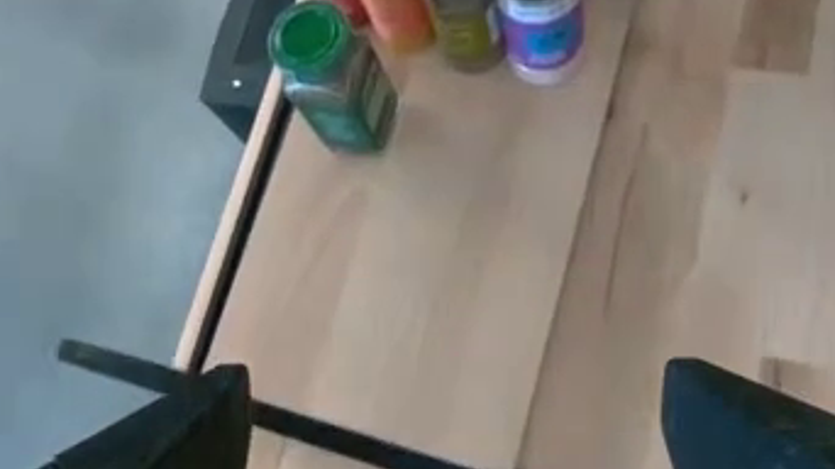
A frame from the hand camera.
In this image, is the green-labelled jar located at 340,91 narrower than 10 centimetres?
Yes
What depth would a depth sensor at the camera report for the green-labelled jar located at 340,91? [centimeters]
42.6
